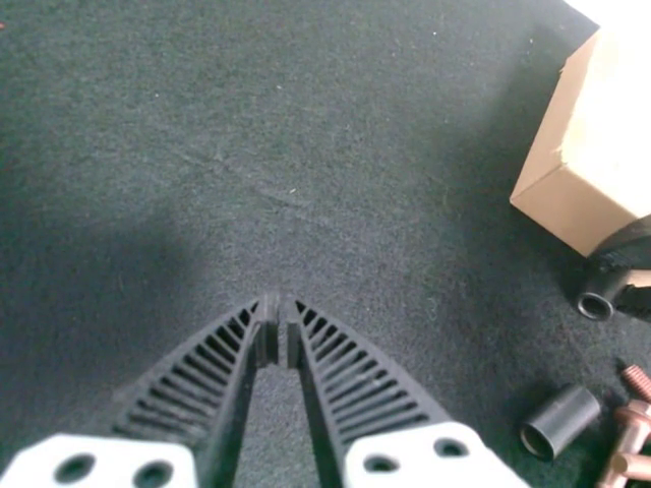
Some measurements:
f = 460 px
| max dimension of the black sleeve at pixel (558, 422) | 3.8 cm |
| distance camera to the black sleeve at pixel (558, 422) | 18.5 cm |
